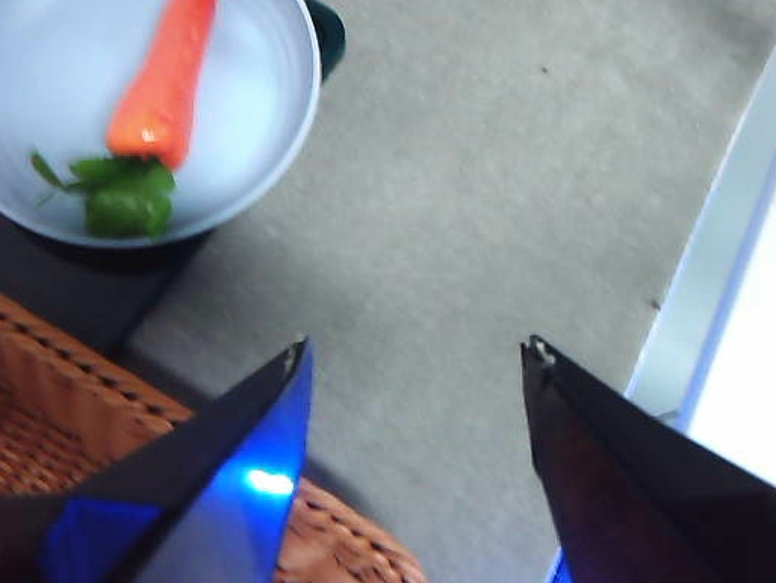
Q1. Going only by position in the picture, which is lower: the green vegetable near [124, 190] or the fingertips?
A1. the fingertips

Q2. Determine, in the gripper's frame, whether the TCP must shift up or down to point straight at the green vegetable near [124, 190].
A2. down

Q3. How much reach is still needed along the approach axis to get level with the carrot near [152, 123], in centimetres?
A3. 23.6 centimetres

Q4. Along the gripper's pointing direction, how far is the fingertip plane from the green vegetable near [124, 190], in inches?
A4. 9.2 inches

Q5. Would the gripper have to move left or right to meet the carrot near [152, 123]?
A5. left

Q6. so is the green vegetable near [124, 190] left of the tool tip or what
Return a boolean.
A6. true

